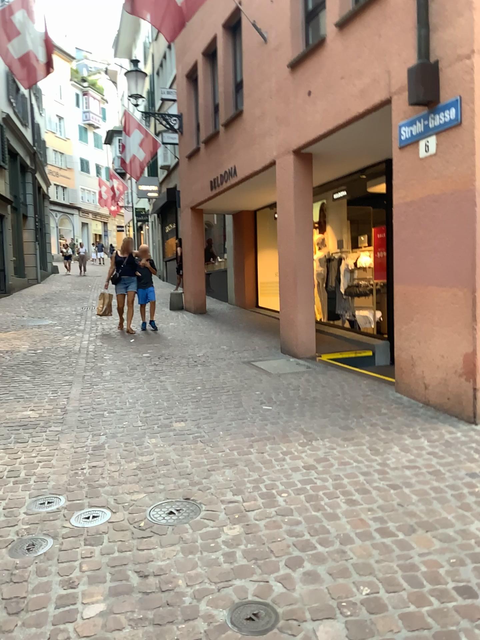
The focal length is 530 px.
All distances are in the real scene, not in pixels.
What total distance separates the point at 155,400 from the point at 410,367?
7.55 feet

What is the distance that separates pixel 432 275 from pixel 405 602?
2990mm

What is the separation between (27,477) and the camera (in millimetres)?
3270

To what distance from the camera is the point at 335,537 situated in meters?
2.47

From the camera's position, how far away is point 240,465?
3371mm

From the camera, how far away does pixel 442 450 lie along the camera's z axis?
11.4 ft

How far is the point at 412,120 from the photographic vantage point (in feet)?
14.2

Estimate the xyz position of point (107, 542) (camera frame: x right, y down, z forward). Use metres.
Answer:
(-0.62, 1.09, 2.51)

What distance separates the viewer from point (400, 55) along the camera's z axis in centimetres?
453

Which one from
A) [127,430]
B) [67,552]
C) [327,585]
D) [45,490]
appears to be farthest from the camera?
[127,430]

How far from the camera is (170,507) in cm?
282

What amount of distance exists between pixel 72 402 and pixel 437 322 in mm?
3276

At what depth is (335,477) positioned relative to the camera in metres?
3.12

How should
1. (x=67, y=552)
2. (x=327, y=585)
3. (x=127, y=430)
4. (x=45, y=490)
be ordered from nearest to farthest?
(x=327, y=585) < (x=67, y=552) < (x=45, y=490) < (x=127, y=430)

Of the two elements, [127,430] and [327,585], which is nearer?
[327,585]

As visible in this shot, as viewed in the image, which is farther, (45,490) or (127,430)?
(127,430)

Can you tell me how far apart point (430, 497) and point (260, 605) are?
4.00 ft

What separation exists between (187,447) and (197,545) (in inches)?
50.0

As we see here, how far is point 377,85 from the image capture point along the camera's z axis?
4.95 meters

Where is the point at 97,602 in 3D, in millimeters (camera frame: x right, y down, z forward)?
(-555, 1136, 2080)

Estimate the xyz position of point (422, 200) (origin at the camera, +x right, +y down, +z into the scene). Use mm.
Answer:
(1539, -947, 4445)

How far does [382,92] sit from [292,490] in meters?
3.72
